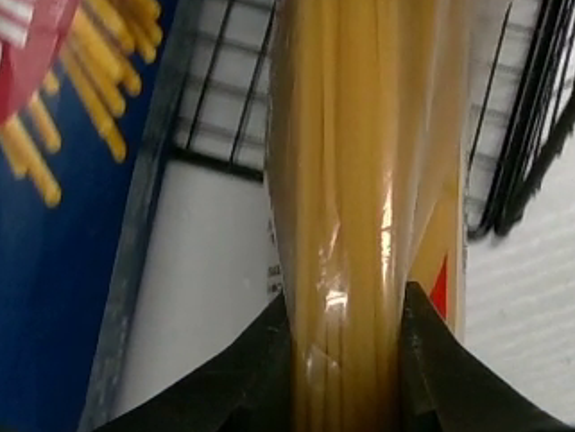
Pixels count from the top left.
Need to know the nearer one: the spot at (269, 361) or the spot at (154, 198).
In the depth comparison of the spot at (269, 361) and the spot at (154, 198), the closer one is the spot at (269, 361).
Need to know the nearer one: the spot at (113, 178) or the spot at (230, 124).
In the depth comparison of the spot at (113, 178) and the spot at (230, 124), the closer one is the spot at (113, 178).
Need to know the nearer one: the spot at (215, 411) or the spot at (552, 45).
In the depth comparison of the spot at (215, 411) and the spot at (552, 45), the closer one is the spot at (215, 411).
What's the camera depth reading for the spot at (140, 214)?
The camera sees the spot at (140, 214) at a depth of 18.0 cm.
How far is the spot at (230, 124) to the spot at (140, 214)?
The spot at (140, 214) lies at a distance from the spot at (230, 124) of about 4.0 cm.
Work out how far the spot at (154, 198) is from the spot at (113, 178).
Straight-line distance, the spot at (154, 198) to the spot at (113, 178): 2.7 cm.
